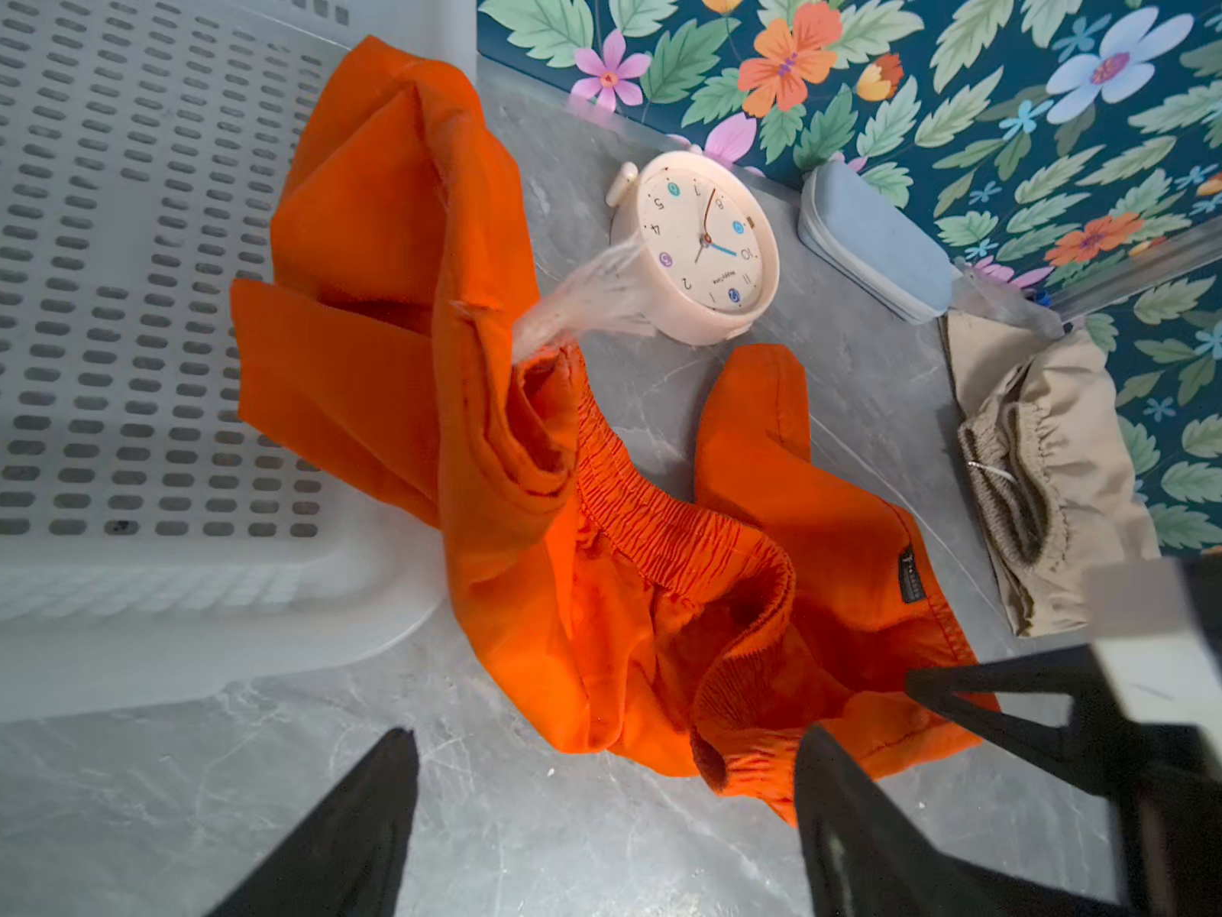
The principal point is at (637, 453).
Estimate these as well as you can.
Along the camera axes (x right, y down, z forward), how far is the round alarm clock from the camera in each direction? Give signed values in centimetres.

6.2, -14.4, 36.3

